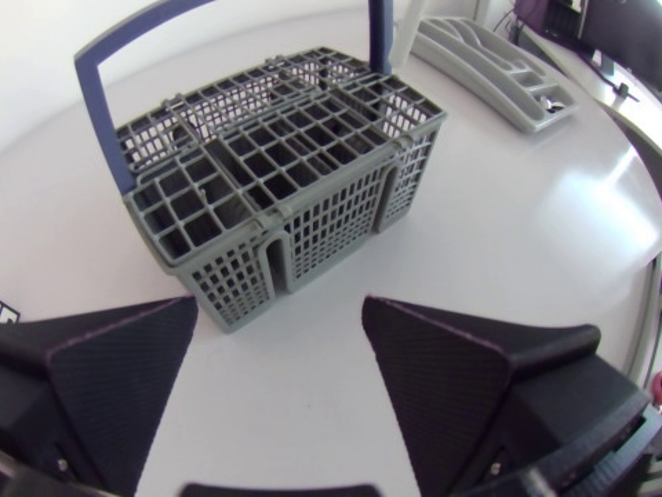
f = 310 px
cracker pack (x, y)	No cracker pack in view.
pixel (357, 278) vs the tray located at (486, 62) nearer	Pixel (357, 278).
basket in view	True.
